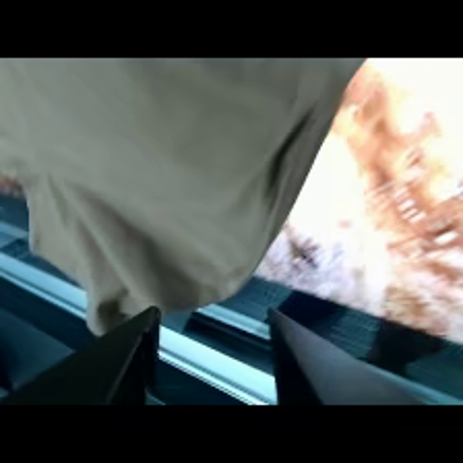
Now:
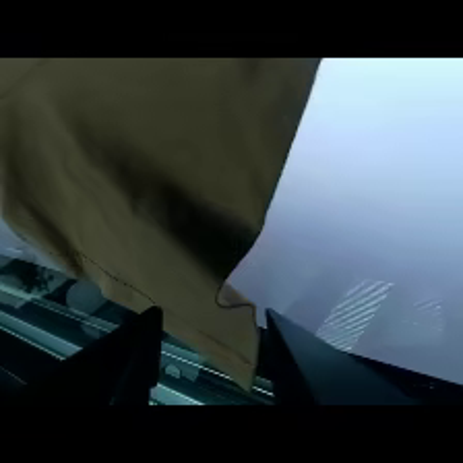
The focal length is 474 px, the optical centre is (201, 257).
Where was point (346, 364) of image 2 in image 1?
on the gripper
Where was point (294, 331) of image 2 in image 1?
on the gripper
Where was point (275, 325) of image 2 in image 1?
on the gripper
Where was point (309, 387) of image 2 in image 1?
on the gripper
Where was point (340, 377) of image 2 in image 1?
on the gripper
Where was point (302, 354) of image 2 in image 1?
on the gripper
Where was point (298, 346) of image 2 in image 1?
on the gripper
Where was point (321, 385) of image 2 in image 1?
on the gripper
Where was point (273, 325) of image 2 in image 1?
on the gripper
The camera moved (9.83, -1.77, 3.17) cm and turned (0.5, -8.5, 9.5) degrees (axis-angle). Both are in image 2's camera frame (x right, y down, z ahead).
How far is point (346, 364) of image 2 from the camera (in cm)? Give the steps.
In image 1: it moves with the camera, so can't triangulate
Estimated depth ≈ 11.8 cm
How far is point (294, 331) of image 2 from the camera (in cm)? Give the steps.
In image 1: it moves with the camera, so can't triangulate
Estimated depth ≈ 14.0 cm
